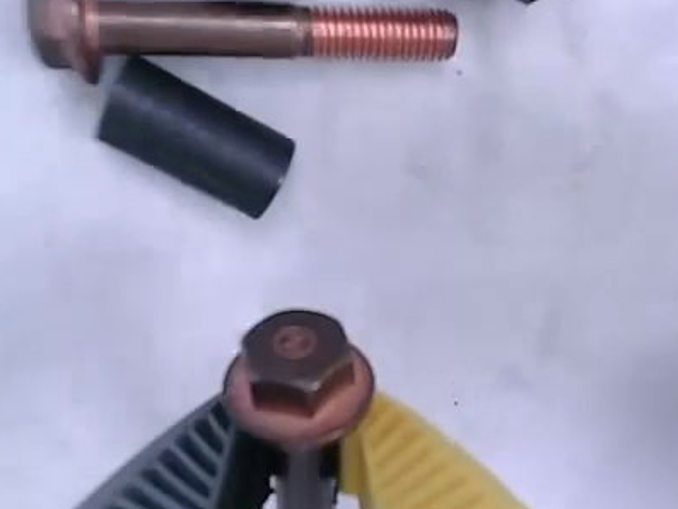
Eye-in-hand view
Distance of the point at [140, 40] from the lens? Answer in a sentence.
Along the camera's viewing axis, the point at [140, 40] is 14.0cm out.
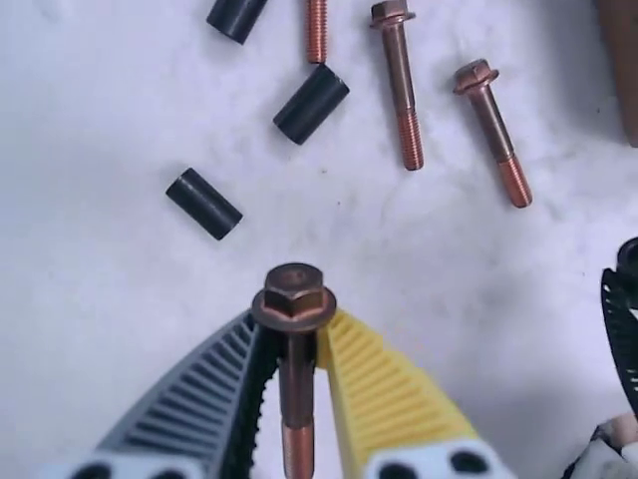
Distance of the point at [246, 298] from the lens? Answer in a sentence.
Along the camera's viewing axis, the point at [246, 298] is 23.7cm out.
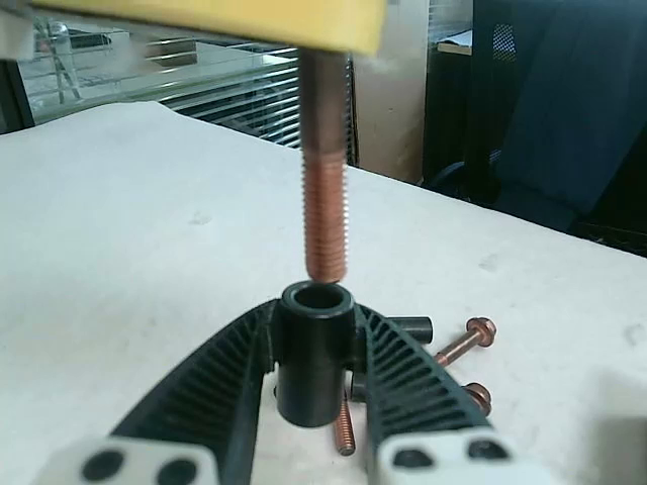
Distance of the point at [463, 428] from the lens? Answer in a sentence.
Along the camera's viewing axis, the point at [463, 428] is 8.3cm out.
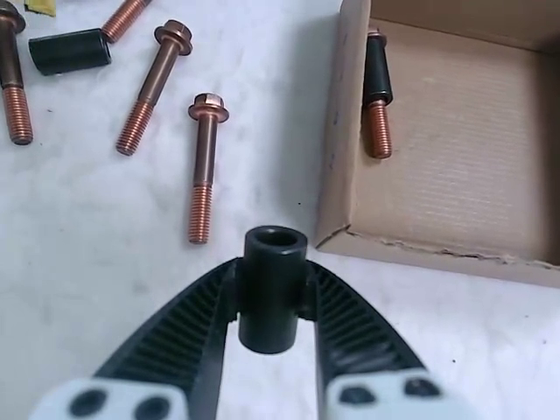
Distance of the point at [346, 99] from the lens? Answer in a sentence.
Along the camera's viewing axis, the point at [346, 99] is 17.8cm out.
